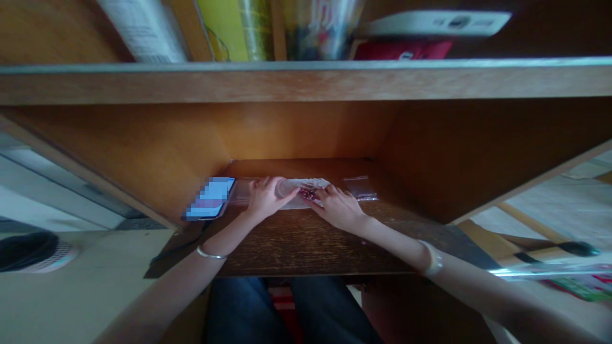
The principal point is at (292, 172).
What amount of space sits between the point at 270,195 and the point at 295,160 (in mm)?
313

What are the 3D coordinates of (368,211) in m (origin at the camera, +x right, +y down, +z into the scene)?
(0.184, 0.124, 0.368)

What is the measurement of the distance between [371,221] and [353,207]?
1.61 inches

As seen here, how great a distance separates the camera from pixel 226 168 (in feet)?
1.73

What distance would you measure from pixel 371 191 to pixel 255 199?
311 millimetres

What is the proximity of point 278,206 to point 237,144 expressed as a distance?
13.65 inches

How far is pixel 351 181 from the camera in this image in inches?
17.57

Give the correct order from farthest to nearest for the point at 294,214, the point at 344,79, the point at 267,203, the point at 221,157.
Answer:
the point at 221,157
the point at 294,214
the point at 267,203
the point at 344,79

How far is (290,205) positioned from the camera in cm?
38.2

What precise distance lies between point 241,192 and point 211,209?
9.6 centimetres

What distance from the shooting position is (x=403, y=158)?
51.1 centimetres

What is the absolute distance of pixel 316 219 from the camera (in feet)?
1.13

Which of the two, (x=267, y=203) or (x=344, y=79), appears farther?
(x=267, y=203)

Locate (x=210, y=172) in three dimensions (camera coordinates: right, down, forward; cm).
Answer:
(-24.2, -0.4, 45.3)

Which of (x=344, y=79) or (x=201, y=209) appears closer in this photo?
(x=344, y=79)

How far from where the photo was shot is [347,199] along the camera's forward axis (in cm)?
29.7

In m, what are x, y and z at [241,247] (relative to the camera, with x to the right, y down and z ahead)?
(-0.100, 0.196, 0.299)

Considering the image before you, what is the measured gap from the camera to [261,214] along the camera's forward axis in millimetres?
305

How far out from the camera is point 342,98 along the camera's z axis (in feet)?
0.39

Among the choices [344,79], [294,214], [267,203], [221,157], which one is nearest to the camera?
[344,79]

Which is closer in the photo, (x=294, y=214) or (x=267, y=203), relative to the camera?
(x=267, y=203)

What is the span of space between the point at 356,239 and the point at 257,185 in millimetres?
254

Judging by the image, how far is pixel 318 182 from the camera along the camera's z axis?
18.19 inches
